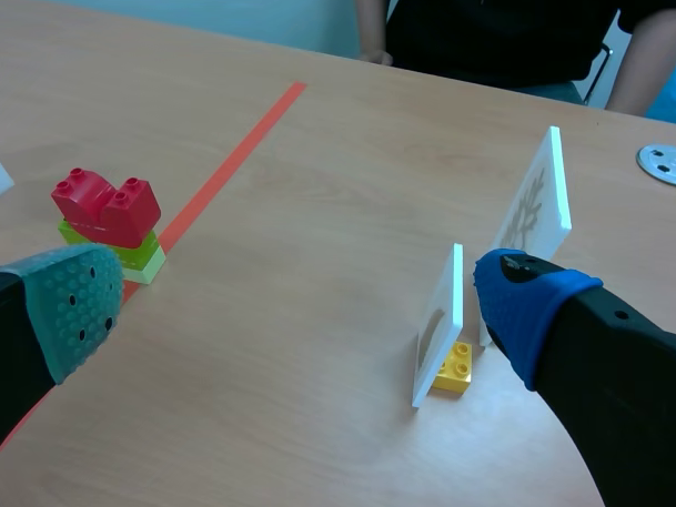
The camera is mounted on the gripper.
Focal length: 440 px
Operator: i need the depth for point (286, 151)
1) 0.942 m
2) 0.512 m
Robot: 2
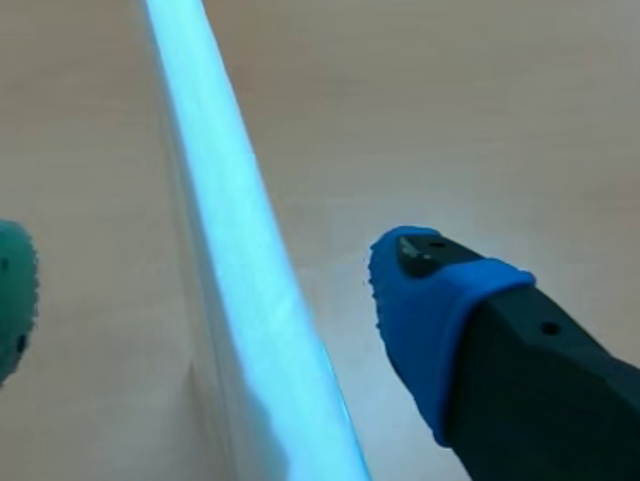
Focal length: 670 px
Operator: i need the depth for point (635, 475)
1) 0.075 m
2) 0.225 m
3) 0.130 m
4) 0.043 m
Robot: 1
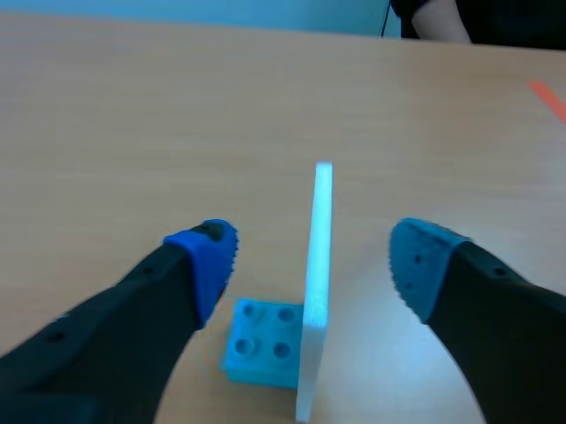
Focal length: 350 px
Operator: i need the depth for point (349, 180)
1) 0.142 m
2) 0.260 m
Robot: 2
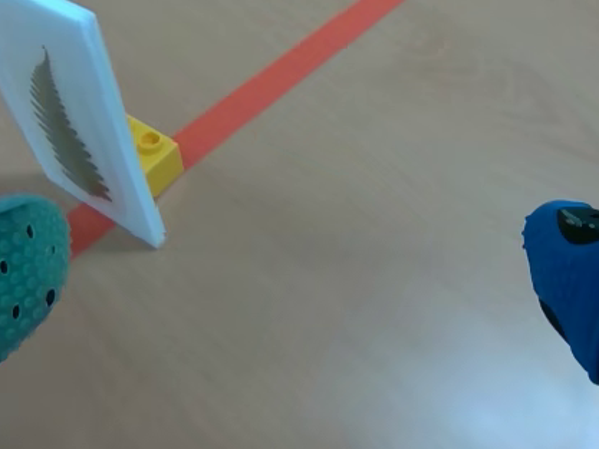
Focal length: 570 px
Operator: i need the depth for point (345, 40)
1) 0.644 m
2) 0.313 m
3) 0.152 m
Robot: 2
